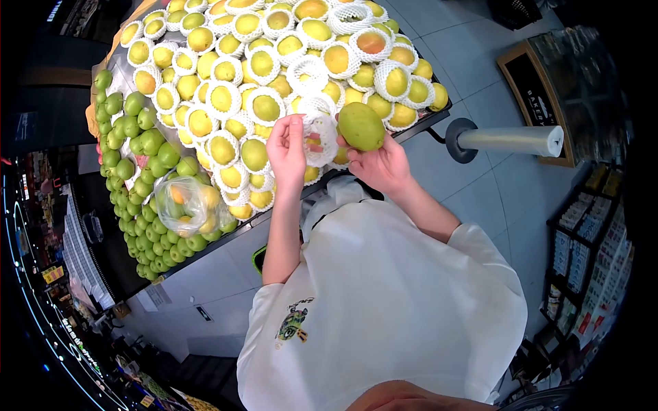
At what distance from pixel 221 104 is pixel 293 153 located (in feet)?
0.812

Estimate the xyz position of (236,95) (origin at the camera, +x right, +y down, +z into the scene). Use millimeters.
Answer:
(-185, -221, 415)

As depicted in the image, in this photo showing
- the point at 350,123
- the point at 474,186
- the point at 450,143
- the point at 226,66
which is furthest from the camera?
the point at 474,186

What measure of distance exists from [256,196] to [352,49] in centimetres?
44.5

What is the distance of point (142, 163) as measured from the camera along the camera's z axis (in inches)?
22.14

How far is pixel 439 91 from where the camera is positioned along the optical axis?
41.7 centimetres

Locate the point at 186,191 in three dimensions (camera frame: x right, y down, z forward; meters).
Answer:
(-0.386, -0.006, 0.530)

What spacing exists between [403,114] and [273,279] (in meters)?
0.486

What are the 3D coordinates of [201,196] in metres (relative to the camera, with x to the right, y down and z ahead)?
(-0.315, 0.007, 0.506)

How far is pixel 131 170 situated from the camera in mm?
555

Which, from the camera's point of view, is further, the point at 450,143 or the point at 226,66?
the point at 450,143

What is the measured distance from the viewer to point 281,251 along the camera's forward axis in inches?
15.60

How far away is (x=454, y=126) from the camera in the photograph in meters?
0.428

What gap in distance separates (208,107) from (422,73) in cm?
52.4

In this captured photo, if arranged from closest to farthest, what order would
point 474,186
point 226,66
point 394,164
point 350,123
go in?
point 350,123
point 394,164
point 226,66
point 474,186

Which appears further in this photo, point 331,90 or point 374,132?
point 331,90

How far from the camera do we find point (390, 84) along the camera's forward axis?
0.385 metres

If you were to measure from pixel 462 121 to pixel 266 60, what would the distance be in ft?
1.604

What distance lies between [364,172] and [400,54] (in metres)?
0.321

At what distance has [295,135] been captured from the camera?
317 mm

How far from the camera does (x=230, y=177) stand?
1.604 feet

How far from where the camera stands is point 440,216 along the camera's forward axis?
1.234ft

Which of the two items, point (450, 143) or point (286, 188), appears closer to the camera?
point (286, 188)
